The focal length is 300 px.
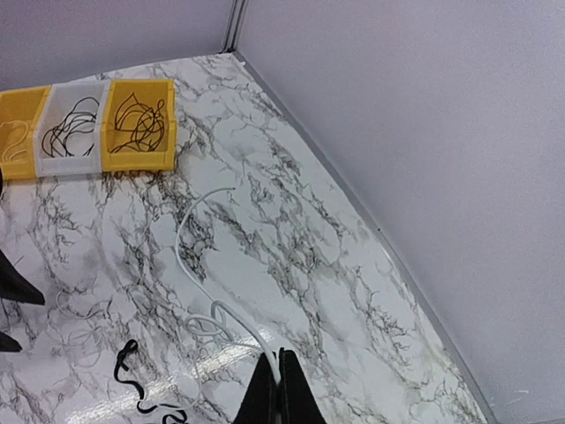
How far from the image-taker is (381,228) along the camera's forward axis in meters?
0.568

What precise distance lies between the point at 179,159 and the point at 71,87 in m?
0.259

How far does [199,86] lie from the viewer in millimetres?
642

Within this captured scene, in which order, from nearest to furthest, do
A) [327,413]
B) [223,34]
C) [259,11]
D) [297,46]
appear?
[327,413], [297,46], [259,11], [223,34]

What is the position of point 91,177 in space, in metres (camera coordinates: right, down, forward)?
(-0.309, -0.054, 0.447)

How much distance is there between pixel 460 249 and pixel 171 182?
1.613ft

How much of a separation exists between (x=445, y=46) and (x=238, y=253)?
43.6cm

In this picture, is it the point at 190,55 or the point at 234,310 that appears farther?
the point at 190,55

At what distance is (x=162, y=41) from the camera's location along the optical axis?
68.4 cm

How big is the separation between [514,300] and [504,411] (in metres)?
0.273

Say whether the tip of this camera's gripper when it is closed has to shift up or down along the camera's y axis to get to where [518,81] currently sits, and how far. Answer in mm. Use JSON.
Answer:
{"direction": "up", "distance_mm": 214}

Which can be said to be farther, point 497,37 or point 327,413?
point 327,413

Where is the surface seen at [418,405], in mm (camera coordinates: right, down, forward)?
(236, 324, 393)

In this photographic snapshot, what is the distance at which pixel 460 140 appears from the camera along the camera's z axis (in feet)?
1.246

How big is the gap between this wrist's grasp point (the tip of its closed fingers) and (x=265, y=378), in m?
0.021

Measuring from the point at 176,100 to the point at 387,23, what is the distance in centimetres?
44.3

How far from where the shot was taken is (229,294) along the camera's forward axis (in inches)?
16.49

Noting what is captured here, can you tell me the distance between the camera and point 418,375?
0.423 meters

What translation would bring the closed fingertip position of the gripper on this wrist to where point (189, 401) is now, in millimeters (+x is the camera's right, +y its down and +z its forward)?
(-110, 192, 230)

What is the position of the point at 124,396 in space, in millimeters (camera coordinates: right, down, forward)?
(-189, 234, 301)

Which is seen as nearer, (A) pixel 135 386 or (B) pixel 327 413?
(A) pixel 135 386

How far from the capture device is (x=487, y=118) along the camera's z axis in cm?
33.2

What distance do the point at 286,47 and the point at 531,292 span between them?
0.671 m

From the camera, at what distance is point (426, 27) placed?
1.158ft

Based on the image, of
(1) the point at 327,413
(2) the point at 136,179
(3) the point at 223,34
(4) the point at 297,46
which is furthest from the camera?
(3) the point at 223,34

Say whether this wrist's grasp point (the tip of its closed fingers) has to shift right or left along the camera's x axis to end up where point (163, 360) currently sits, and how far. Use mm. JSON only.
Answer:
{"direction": "left", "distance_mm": 145}

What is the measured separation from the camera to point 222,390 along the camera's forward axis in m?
0.343
